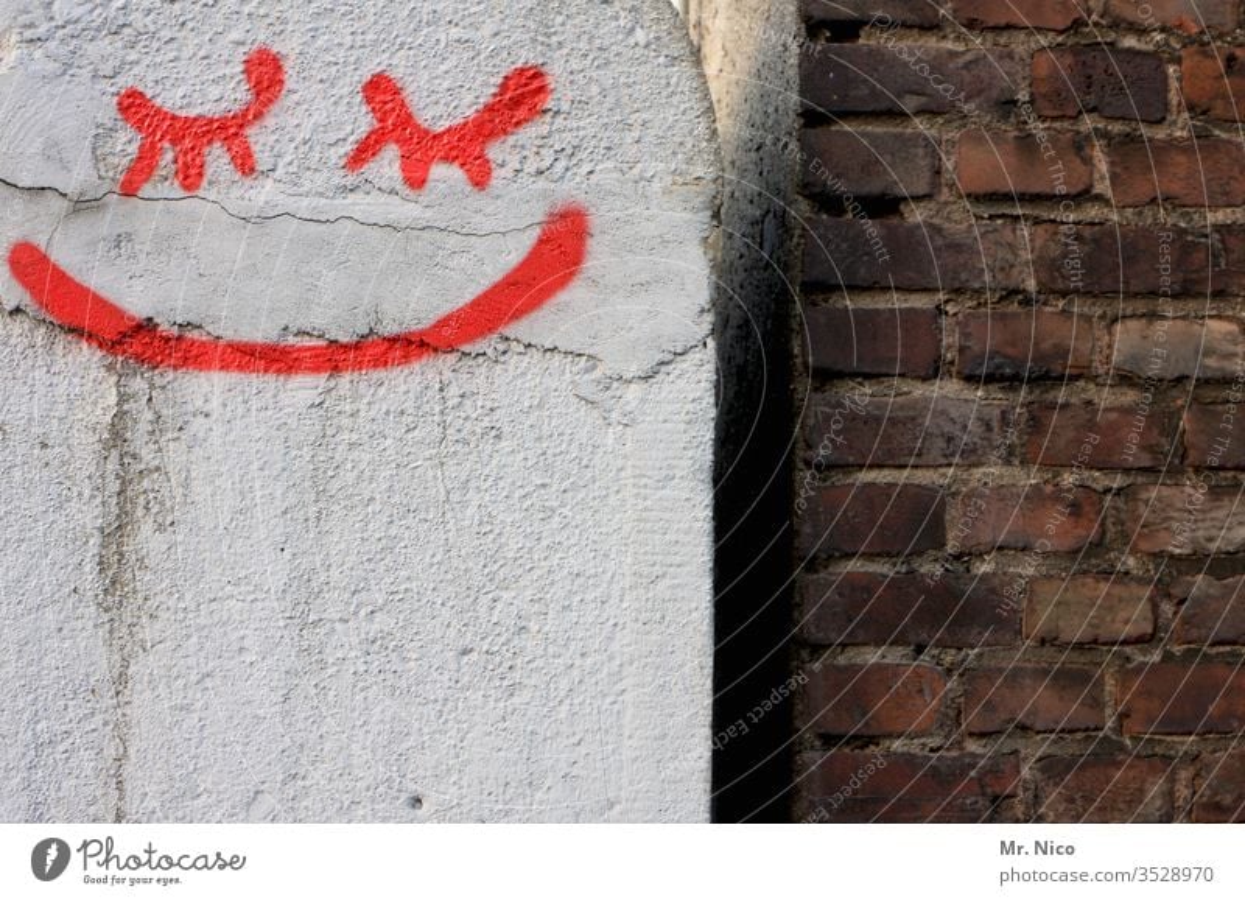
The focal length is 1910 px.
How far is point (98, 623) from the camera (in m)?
1.94
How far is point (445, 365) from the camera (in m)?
1.96
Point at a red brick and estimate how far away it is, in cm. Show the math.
Location: (908, 609)
Edge pixels: (802, 606), (1018, 614)
Apparent size = sqrt((1018 - 802)^2 + (614 - 606)^2) = 216 px
Physical size ≈ 23.5 cm
Distance = focal length * physical size / apparent size = 1910 * 23.5 / 216 = 207.8 cm
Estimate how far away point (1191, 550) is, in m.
2.08
